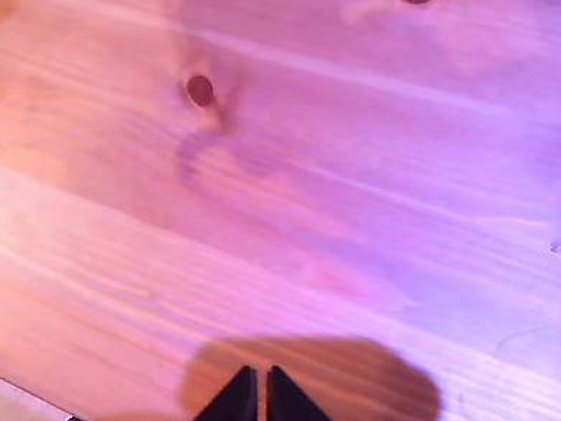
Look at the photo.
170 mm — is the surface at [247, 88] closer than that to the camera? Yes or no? No
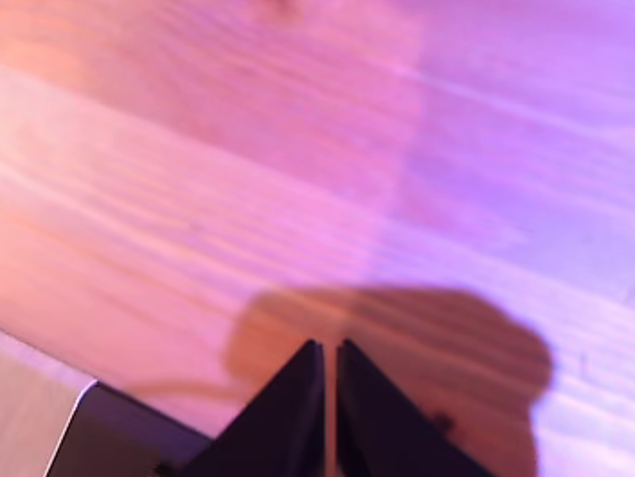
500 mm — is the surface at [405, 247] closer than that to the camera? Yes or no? Yes
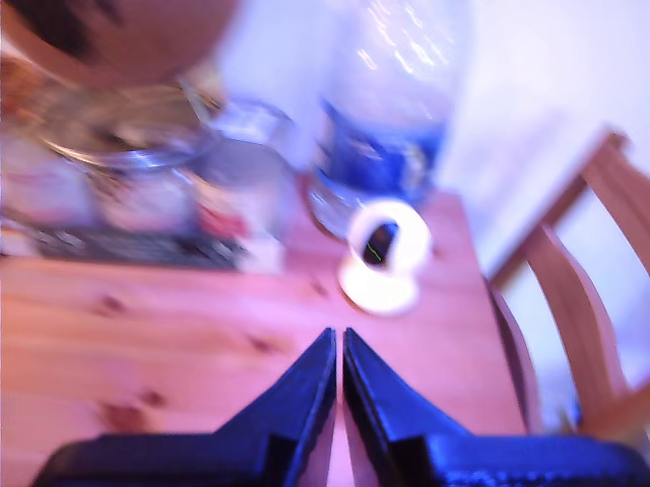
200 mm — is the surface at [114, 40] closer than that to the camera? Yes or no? No
